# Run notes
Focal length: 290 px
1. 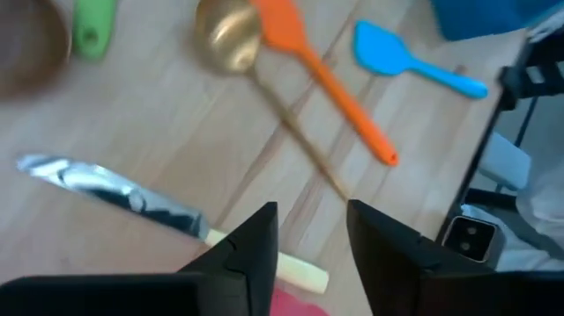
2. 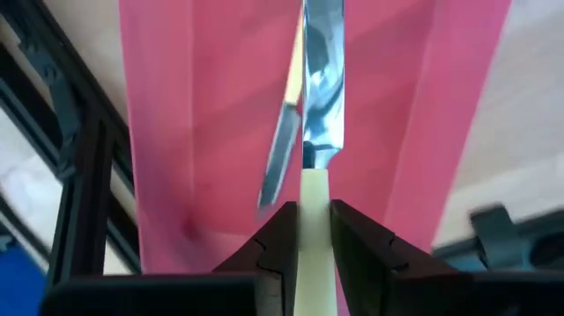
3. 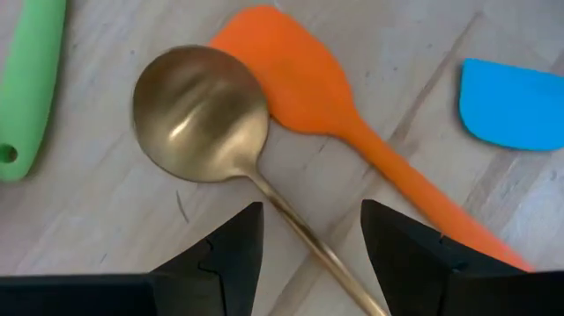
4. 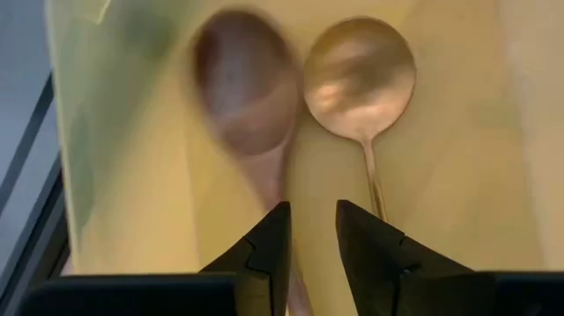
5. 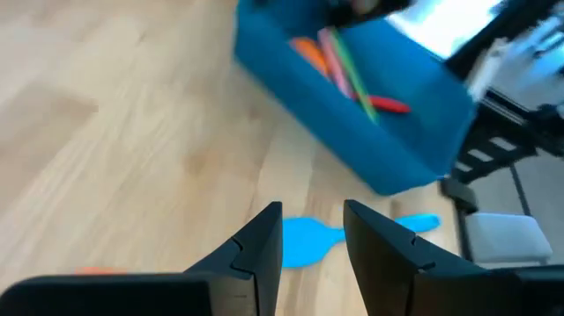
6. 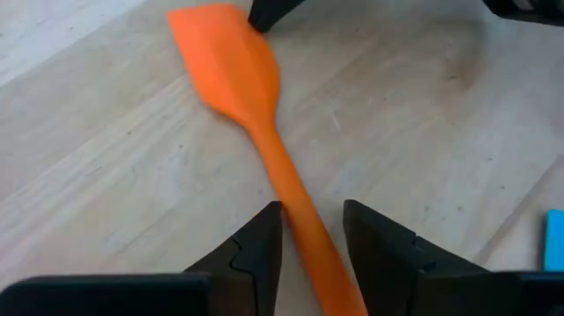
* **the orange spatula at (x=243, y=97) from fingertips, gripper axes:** left: 2.8 cm, up: 3.9 cm, forward: 2.5 cm
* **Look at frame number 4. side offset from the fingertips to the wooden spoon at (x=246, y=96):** left: 2.8 cm
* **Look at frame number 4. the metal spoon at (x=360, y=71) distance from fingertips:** 6.8 cm
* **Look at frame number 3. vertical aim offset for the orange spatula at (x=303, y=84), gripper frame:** up: 4.5 cm
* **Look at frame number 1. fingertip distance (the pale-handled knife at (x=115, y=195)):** 12.5 cm
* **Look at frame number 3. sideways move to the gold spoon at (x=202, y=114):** left: 4.1 cm
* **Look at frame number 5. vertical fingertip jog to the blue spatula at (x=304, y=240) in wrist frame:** down: 8.6 cm
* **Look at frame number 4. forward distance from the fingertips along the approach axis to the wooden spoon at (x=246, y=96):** 3.8 cm
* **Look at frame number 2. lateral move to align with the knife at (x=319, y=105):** right: 0.2 cm
